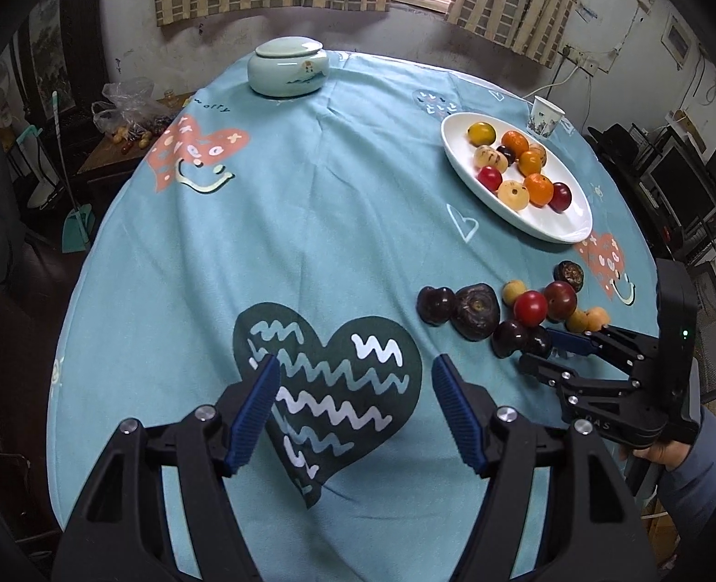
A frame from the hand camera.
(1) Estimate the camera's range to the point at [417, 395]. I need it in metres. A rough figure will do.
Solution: 0.19 m
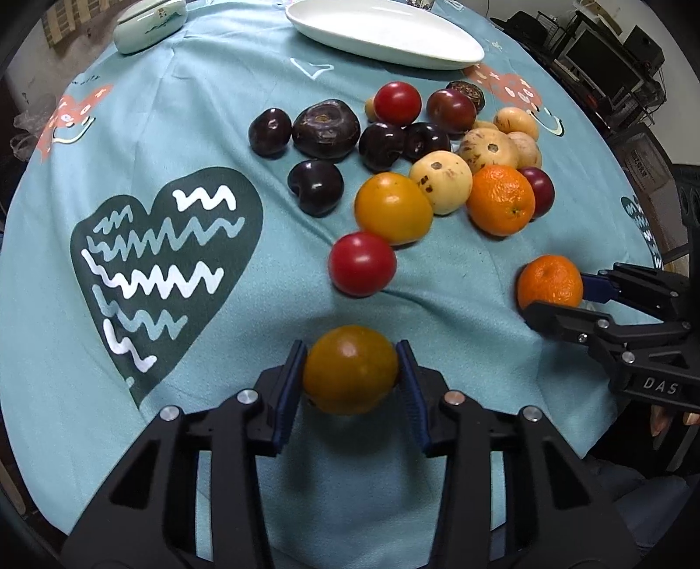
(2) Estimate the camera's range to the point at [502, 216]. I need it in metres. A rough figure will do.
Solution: 0.14 m
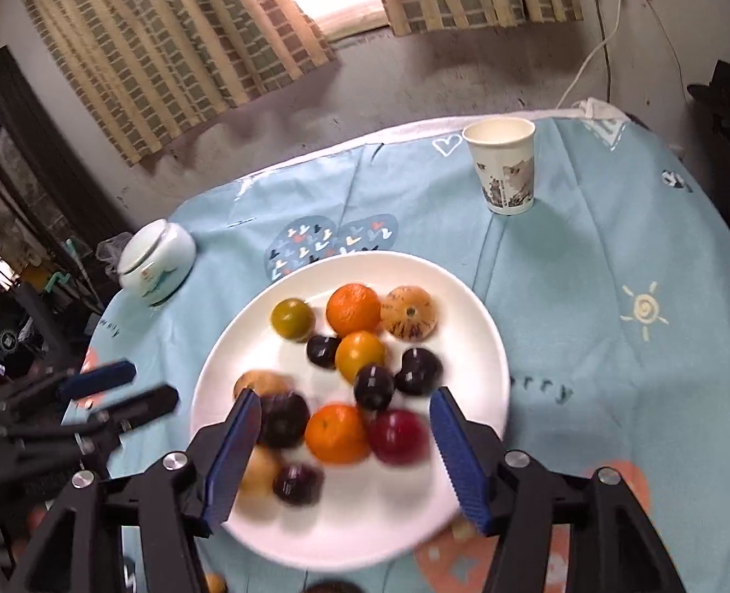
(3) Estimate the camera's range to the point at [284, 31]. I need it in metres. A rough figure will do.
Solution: 0.64 m
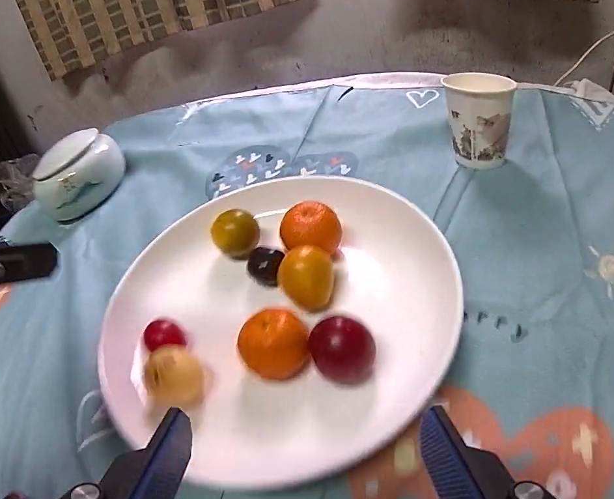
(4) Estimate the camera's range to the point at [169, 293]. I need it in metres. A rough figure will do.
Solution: 0.31 m
